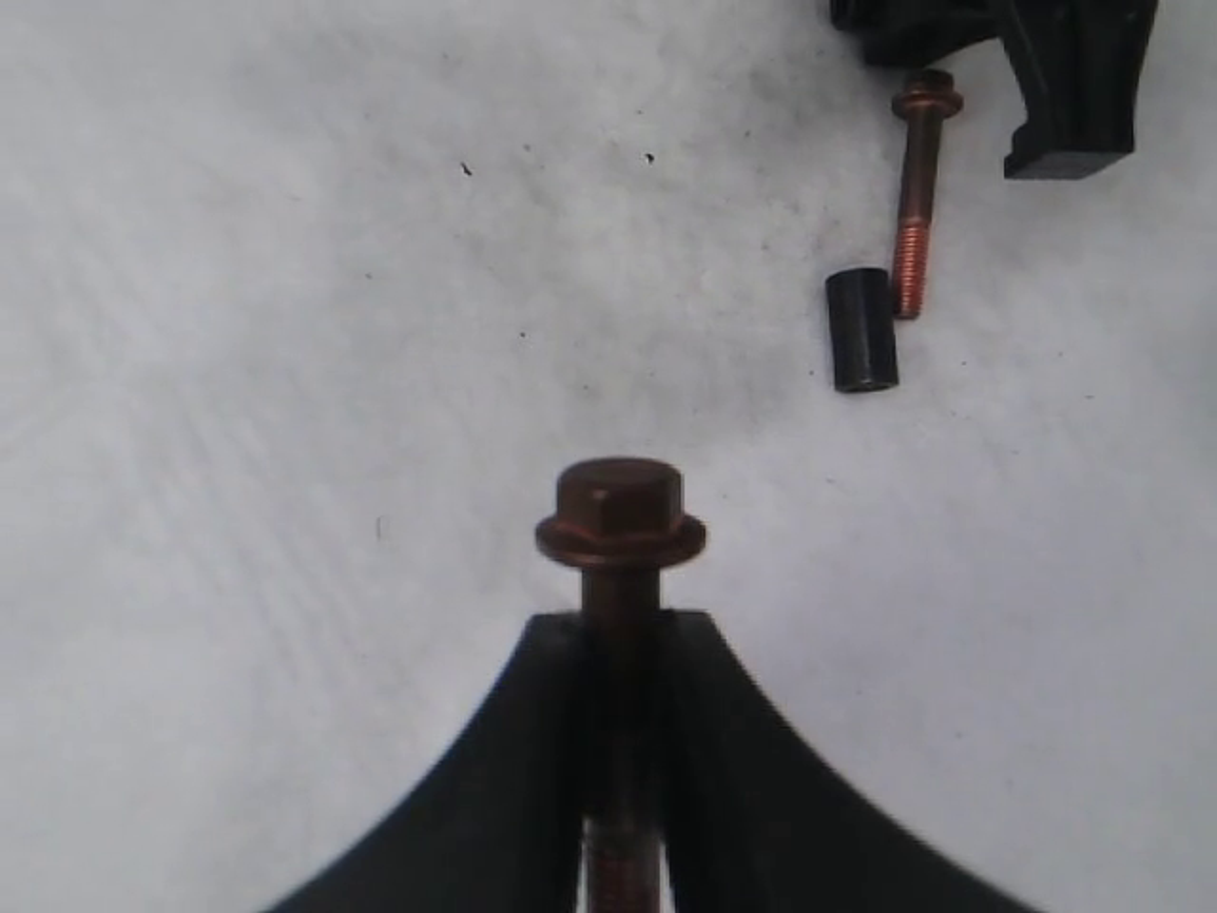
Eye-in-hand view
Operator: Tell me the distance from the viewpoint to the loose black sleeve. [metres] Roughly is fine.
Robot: The depth is 0.26 m.
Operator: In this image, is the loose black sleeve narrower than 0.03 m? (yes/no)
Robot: Yes
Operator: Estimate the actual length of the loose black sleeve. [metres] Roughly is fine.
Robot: About 0.03 m.
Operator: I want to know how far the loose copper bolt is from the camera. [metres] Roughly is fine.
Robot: The depth is 0.28 m.
